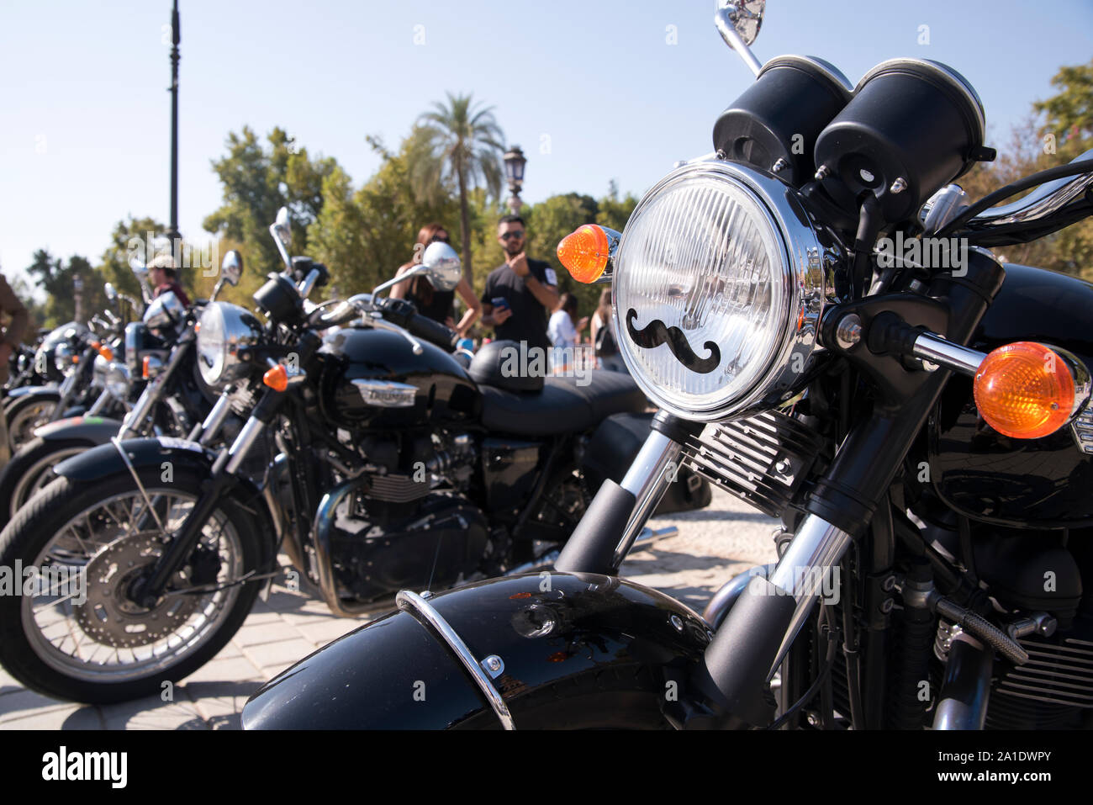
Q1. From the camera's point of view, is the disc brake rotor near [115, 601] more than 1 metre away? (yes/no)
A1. yes

